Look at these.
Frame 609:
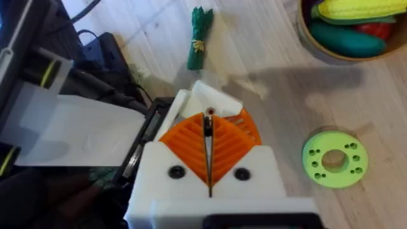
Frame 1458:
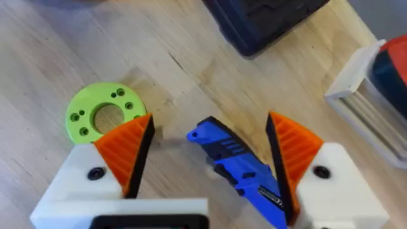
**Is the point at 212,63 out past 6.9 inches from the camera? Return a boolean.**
true

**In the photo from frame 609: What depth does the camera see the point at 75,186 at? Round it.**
approximately 52 inches

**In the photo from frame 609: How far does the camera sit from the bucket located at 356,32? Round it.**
approximately 10 inches

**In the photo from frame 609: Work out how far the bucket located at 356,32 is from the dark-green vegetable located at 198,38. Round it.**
approximately 9 inches

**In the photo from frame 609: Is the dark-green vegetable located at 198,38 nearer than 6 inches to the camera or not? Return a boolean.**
false

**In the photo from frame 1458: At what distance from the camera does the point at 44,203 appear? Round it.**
approximately 4 inches

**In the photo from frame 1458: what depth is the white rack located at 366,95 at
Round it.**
approximately 13 inches

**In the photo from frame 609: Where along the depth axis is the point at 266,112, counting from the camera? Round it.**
approximately 15 inches

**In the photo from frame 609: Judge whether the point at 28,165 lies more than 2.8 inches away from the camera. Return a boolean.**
true

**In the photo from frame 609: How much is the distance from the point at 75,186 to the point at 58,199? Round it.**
approximately 5 inches

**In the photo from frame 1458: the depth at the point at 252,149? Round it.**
approximately 13 inches

